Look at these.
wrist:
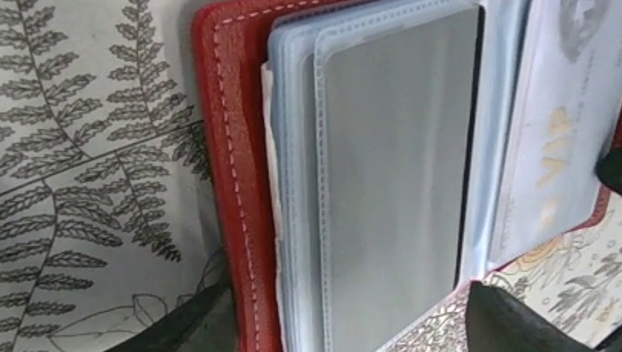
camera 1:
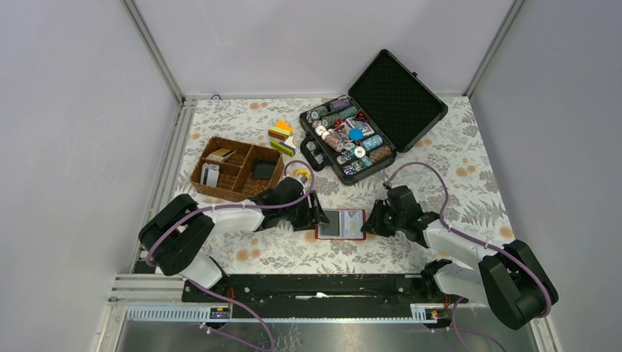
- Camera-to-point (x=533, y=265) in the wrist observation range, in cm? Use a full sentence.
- As far as I can tell, point (x=533, y=265) in the wrist observation is 24.4 centimeters from the camera.
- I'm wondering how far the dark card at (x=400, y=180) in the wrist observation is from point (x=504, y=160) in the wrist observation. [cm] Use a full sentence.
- distance from point (x=504, y=160) in the wrist observation to the dark card at (x=400, y=180) in the wrist observation is roughly 4.5 centimeters
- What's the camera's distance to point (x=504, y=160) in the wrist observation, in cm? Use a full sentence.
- From the lens, point (x=504, y=160) in the wrist observation is about 18.8 centimeters away.
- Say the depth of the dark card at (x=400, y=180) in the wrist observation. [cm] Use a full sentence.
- The distance from the camera to the dark card at (x=400, y=180) in the wrist observation is 15.9 centimeters.
